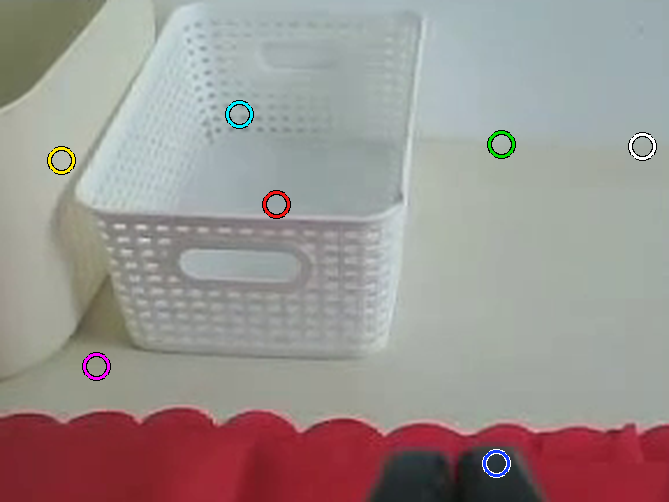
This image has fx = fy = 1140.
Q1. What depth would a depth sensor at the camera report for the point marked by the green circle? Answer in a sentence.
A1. The scene depth at the point marked by the green circle is 702 mm.

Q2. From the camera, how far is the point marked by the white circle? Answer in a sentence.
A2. The scene depth at the point marked by the white circle is 695 mm.

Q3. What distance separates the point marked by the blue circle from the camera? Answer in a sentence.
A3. Measured from the camera, the point marked by the blue circle is 112 mm away.

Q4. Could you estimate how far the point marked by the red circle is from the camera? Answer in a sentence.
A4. The estimated depth of the point marked by the red circle from the camera is 653 mm.

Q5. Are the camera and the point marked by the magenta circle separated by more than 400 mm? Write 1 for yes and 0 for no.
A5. 1

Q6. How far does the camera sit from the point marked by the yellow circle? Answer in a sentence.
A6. Relative to the camera, the point marked by the yellow circle sits at a depth of 523 mm.

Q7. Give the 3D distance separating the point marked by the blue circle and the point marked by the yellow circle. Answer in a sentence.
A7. The actual distance between the point marked by the blue circle and the point marked by the yellow circle is close to 437 mm.

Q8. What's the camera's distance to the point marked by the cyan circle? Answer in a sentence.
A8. From where the picture was taken, the point marked by the cyan circle is about 693 mm away.

